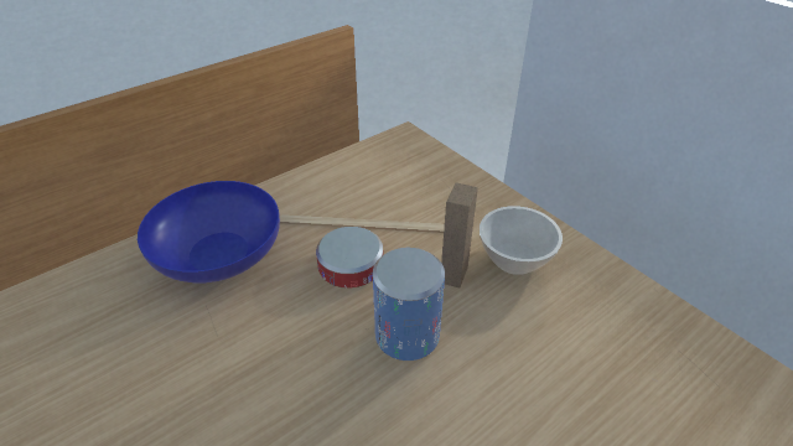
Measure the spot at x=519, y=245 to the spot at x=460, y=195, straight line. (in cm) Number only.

16.5

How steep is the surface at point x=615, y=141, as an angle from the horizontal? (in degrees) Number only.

90

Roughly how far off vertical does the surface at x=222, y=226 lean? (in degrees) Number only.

66

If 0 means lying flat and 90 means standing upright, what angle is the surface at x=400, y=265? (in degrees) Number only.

0

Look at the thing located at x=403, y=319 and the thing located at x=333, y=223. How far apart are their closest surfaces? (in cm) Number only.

14.3

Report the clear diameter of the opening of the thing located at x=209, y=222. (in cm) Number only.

17.1

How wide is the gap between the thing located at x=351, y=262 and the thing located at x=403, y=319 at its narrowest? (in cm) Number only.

5.3

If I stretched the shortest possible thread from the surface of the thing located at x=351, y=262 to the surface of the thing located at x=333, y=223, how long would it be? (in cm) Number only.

3.2

